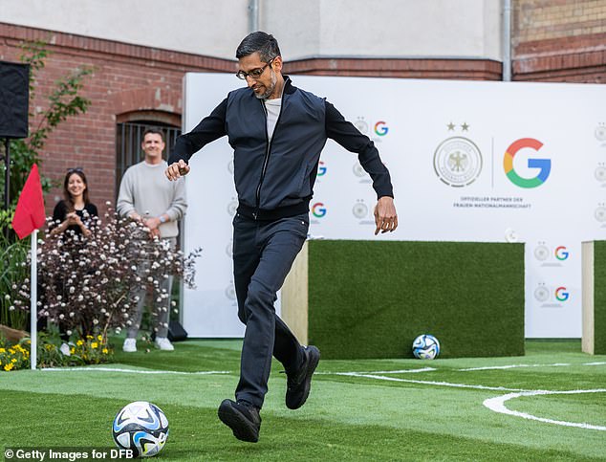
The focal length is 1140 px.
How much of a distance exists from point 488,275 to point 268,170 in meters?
5.36

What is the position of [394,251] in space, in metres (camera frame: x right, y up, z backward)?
(0.82, -0.18, -10.27)

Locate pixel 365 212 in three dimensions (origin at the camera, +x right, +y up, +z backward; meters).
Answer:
(0.71, 0.21, -12.92)

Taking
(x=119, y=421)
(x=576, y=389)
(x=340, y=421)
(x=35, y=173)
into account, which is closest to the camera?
(x=119, y=421)

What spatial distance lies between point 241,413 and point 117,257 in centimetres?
515

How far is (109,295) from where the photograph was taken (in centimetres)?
984

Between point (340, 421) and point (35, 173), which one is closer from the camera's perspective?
point (340, 421)

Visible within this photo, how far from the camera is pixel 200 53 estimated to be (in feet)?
54.4

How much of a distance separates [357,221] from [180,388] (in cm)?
577

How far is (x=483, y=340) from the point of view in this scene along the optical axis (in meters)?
10.5

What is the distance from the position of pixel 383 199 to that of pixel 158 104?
10780 mm

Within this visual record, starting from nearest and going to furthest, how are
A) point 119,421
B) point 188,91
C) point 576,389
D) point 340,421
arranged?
point 119,421 < point 340,421 < point 576,389 < point 188,91

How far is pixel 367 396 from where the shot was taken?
701 centimetres

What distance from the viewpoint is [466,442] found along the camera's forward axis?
17.0 feet

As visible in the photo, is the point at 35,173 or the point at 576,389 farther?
the point at 35,173

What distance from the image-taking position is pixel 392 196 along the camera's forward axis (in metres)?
5.78

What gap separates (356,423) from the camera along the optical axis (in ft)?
19.0

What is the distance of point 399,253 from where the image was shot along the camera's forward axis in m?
10.3

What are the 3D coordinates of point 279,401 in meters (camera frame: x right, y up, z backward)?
(-0.14, -1.00, -6.74)

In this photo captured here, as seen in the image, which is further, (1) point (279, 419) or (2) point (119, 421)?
(1) point (279, 419)

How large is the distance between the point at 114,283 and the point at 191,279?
2.92 ft

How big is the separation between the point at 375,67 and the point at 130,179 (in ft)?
19.6

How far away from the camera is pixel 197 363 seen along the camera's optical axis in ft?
31.7
